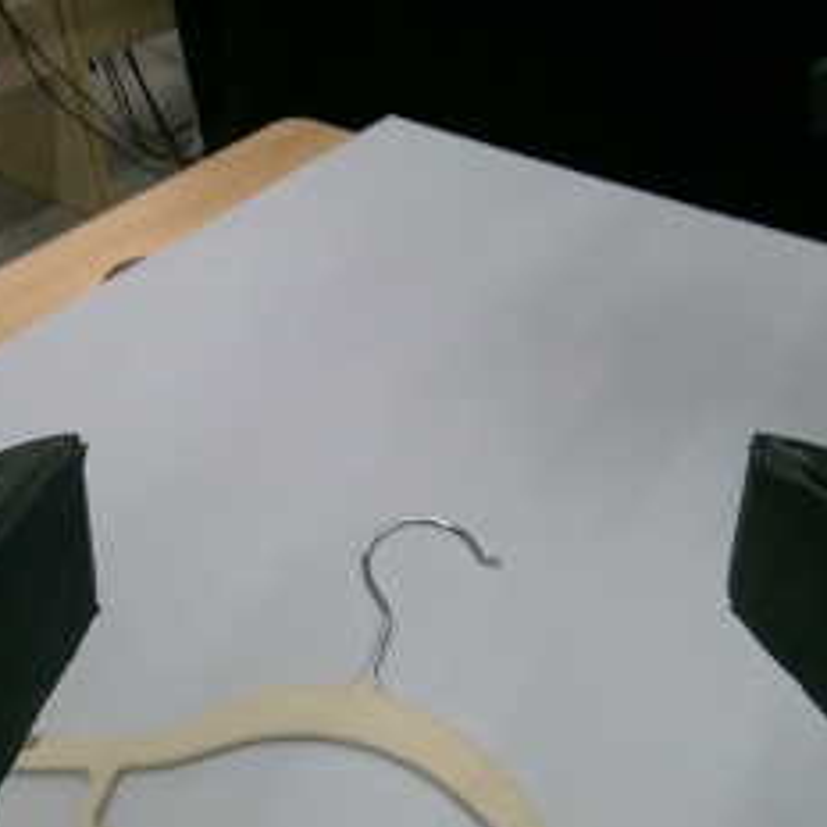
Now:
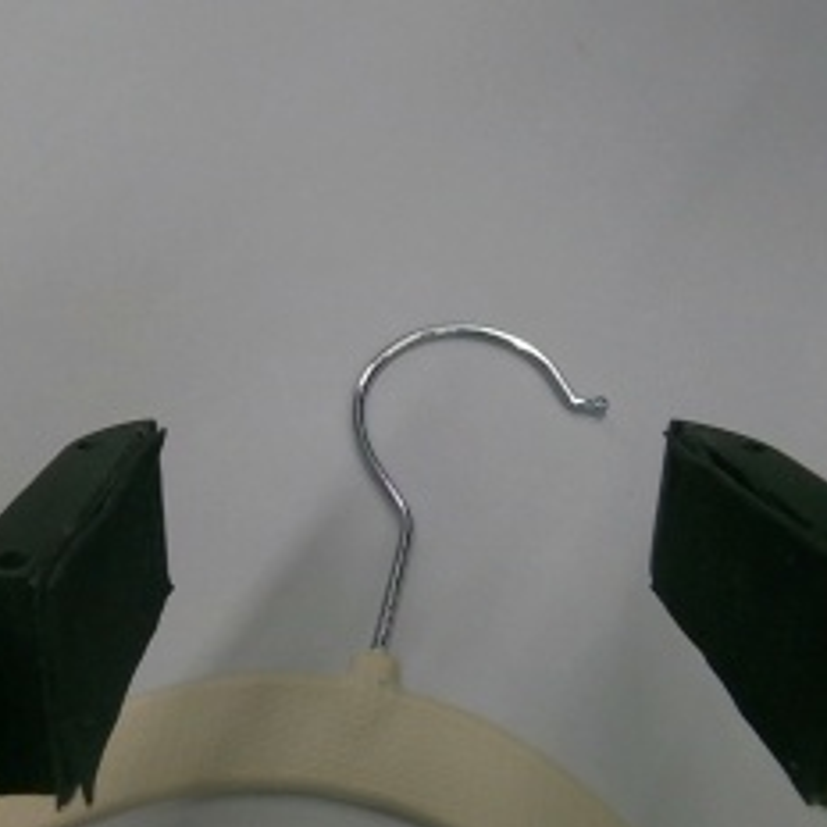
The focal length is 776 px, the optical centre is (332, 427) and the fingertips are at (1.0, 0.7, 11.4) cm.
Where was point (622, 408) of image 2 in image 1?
[510, 563]
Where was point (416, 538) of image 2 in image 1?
[395, 623]
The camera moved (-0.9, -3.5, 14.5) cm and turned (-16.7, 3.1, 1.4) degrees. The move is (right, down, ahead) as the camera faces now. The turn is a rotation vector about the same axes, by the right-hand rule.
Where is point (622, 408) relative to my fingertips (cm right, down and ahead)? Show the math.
In image 1: (510, 563)
Lens distortion: small
With the camera's turn undone = (510, 563) rotated by (16.7, -3.1, -1.4) degrees = (465, 331)
Parallax in x = 465 - 622 = -157 px
Pixels from centre = 465 - 332 = 133 px
Depth = (focal length × move right - pixels from centre × move ahead) / parallax = (776 × (-0.9) - 133 × 14.5) / (-157) = (-698.4 - 1928.5) / (-157) = -2626.9 / (-157) = 16.7 cm
Right of the camera = (x - centre x) × depth / focal length = (622 - 332) × 16.7 / 776 = 6.2 cm
Down from the camera = (y - centre y) × depth / focal length = (408 - 427) × 16.7 / 776 = -0.4 cm
Offset = (right, down, depth) - fingertips = (6.2, -0.4, 16.7) - (1.0, 0.7, 11.4) = (5.2, -1.1, 5.3) cm
Would closing now pinch that exact spot? no
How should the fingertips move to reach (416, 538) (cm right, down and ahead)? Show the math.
In image 1: (395, 623)
Lens distortion: small
With the camera's turn undone = (395, 623) rotated by (16.7, -3.1, -1.4) degrees = (353, 391)
Parallax in y = 391 - 538 = -147 px
Pixels from centre = 391 - 427 = -36 px
Depth = (focal length × move down - pixels from centre × move ahead) / parallax = (776 × (-3.5) - (-36) × 14.5) / (-147) = (-2716 - (-522)) / (-147) = -2194 / (-147) = 14.9 cm
Right of the camera = (x - centre x) × depth / focal length = (416 - 332) × 14.9 / 776 = 1.6 cm
Down from the camera = (y - centre y) × depth / focal length = (538 - 427) × 14.9 / 776 = 2.1 cm
Offset = (right, down, depth) - fingertips = (1.6, 2.1, 14.9) - (1.0, 0.7, 11.4) = (0.6, 1.4, 3.5) cm
Would closing now pinch that exact spot? no
